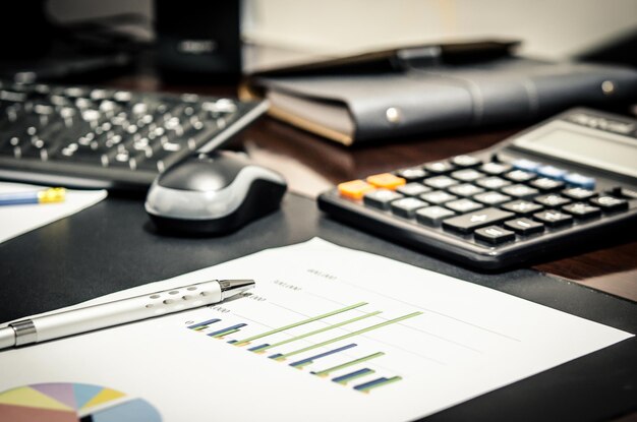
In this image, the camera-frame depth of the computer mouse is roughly 81.6 centimeters.
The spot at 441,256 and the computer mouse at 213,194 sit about 14.0 centimeters from each other.
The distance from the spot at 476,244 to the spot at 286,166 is 24.9 centimeters.
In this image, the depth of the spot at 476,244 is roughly 76.3 centimeters.
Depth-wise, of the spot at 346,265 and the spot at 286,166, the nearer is the spot at 346,265.
